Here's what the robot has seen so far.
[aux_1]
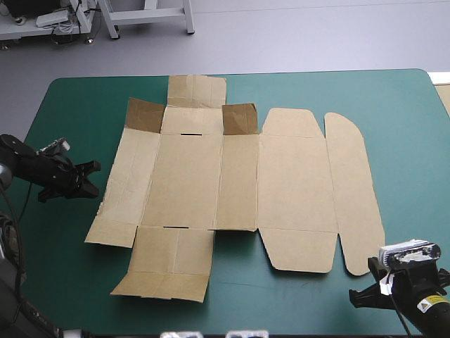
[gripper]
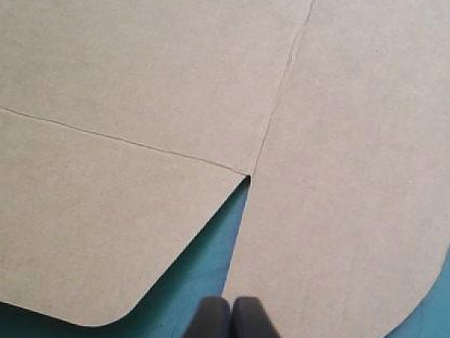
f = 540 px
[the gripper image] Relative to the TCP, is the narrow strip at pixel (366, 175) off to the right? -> Yep
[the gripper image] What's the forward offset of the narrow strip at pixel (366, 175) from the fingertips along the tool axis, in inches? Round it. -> 5 inches along the approach axis.
